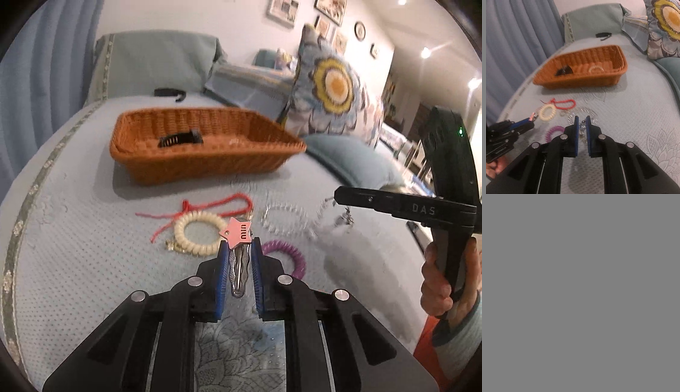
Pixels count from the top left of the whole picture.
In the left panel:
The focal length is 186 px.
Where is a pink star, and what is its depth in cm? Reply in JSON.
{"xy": [238, 235], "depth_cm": 12.4}
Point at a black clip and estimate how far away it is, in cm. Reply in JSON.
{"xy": [181, 139], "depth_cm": 25.2}
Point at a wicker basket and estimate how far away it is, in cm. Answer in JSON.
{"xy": [205, 144], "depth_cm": 20.2}
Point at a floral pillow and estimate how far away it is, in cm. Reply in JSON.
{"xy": [331, 87], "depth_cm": 41.3}
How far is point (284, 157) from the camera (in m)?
0.280
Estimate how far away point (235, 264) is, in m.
0.122
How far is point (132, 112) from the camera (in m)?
0.262
